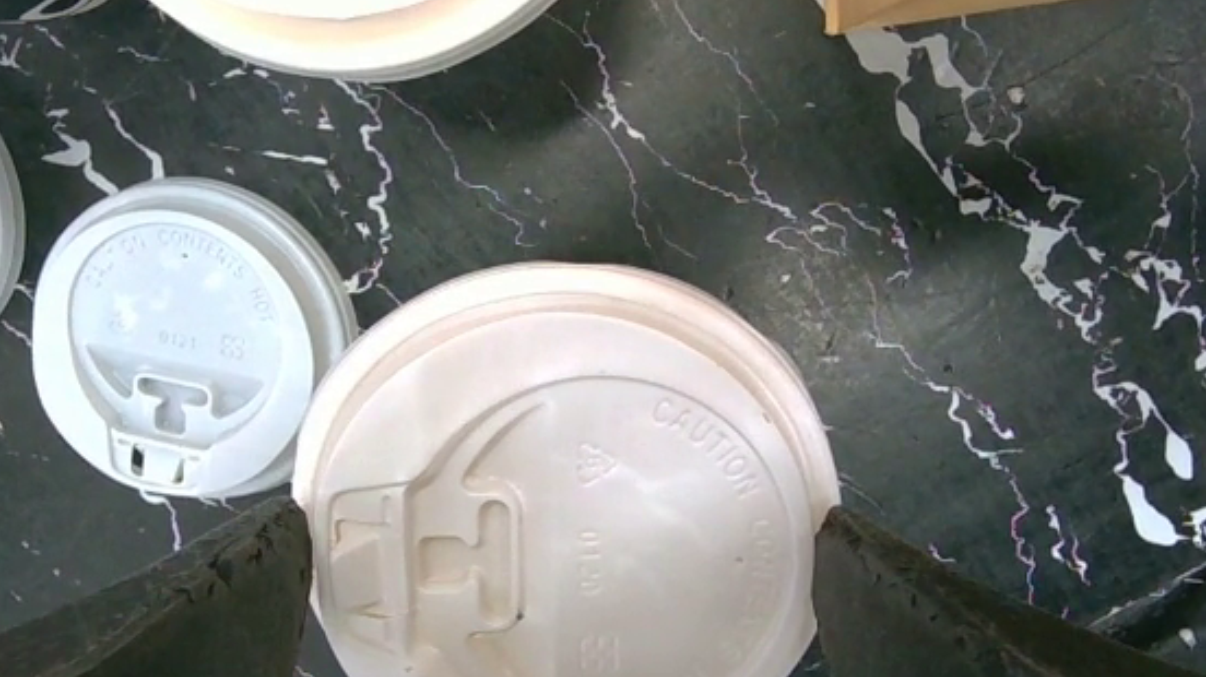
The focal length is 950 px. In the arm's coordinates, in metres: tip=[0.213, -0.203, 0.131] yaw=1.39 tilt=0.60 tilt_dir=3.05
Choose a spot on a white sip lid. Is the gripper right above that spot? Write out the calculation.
White sip lid: pixel (566, 490)
Going straight down, the gripper lands at: (558, 523)
Error right in the image ≈ 0.002 m
Error up in the image ≈ 0.006 m
Image right, in the arm's axes = (cos(yaw), sin(yaw)) = (cos(1.39), sin(1.39)) = (0.180, 0.984)
Image up, in the arm's axes = (-sin(yaw), cos(yaw)) = (-0.984, 0.180)
Move = error right × image right + error up × image up = 0.002 × (0.180, 0.984) + 0.006 × (-0.984, 0.180) = (-0.006, 0.003) m
Goal = tip + move = (0.213, -0.203) + (-0.006, 0.003) = (0.207, -0.200) m
Length of the move = √((-0.006)² + 0.003²) = 0.007 m
Lined up (within 0.02 m)? 0.007 < 0.02, so yes
